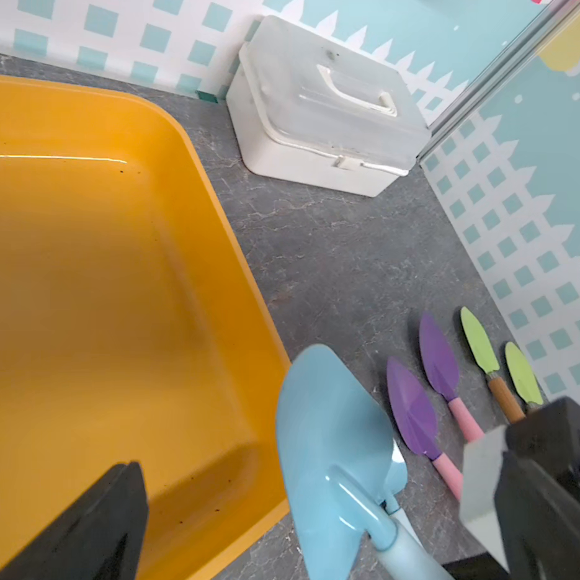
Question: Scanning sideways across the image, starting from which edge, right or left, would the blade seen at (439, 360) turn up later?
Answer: Left

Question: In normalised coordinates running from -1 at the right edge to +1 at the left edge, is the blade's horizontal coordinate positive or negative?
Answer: Negative

